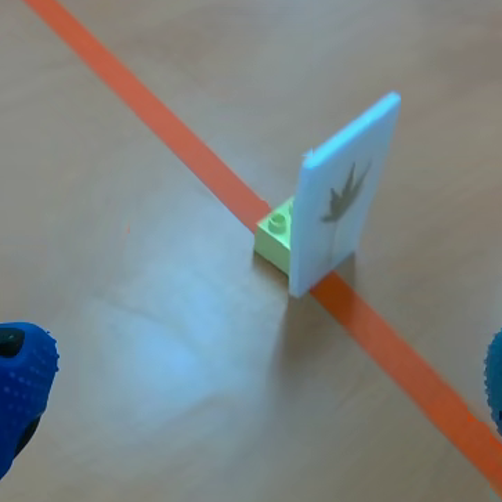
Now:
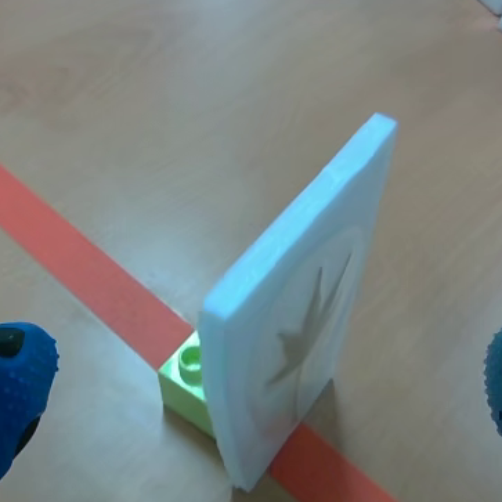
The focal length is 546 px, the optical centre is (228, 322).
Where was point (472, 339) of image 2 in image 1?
[447, 243]
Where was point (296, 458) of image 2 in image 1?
[327, 288]
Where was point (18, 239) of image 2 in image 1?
[167, 143]
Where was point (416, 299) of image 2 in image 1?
[416, 215]
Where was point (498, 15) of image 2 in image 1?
out of view
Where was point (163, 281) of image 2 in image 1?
[257, 181]
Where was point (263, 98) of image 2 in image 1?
[335, 72]
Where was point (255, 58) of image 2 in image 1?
[333, 42]
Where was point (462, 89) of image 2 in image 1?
[480, 82]
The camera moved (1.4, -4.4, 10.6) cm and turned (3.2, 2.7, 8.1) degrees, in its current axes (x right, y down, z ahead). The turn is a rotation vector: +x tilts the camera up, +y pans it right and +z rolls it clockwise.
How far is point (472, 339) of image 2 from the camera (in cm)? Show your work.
Match in image 1: (447, 243)
Lens distortion: small
Corrected for the turn = (447, 243) rotated by (-3.2, -2.7, -8.1) degrees = (405, 247)
Shift in y = 247 - 339 = -92 px
Pixels from centre = 247 - 322 = -75 px
Depth = (focal length * move down - pixels from centre * move ahead) / shift = (546 * (-4.4) - (-75) * 10.6) / (-92) = (-2402.4 - (-795)) / (-92) = -1607.4 / (-92) = 17.5 cm
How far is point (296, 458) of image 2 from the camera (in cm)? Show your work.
Match in image 1: (327, 288)
Lens distortion: small
Corrected for the turn = (327, 288) rotated by (-3.2, -2.7, -8.1) degrees = (297, 307)
Shift in y = 307 - 458 = -151 px
Pixels from centre = 307 - 322 = -15 px
Depth = (focal length * move down - pixels from centre * move ahead) / shift = (546 * (-4.4) - (-15) * 10.6) / (-151) = (-2402.4 - (-159)) / (-151) = -2243.4 / (-151) = 14.9 cm
